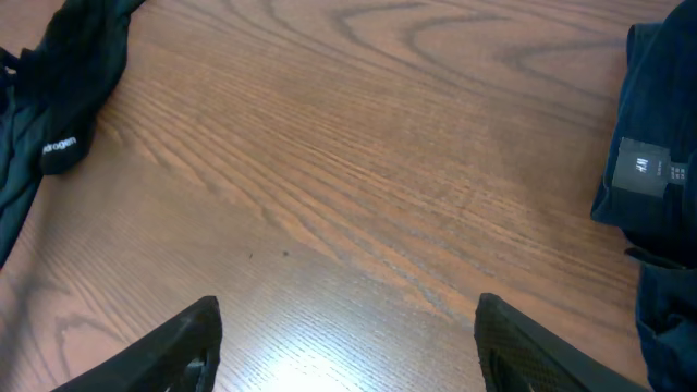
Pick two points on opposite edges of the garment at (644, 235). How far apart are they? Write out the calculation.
Real span: about 24.3 cm
Opposite edges: (644, 24), (644, 356)
Span in the image = 356 - 24 = 332 px
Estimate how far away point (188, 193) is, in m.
0.403
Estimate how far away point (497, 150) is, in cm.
31.2
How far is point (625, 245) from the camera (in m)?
0.262
